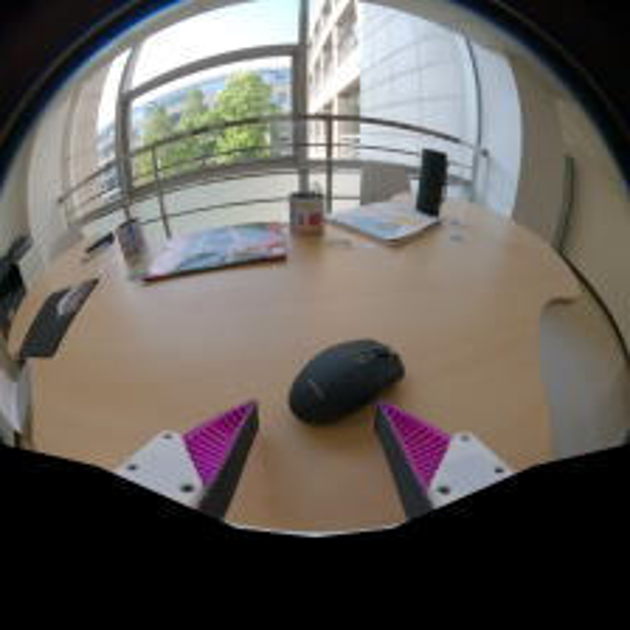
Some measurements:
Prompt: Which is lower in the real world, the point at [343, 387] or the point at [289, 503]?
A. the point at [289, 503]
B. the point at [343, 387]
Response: A.

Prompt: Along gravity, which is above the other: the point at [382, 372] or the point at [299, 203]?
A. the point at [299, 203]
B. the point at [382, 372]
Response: A.

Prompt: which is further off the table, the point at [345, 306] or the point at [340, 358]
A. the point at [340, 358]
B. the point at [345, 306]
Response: A.

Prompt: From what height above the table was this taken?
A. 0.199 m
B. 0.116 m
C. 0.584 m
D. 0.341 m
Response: A.

